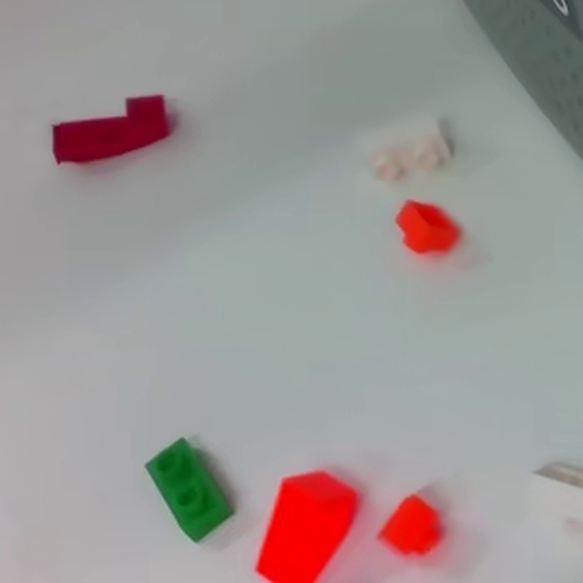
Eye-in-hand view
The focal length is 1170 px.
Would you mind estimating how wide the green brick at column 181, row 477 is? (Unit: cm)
1.6 cm

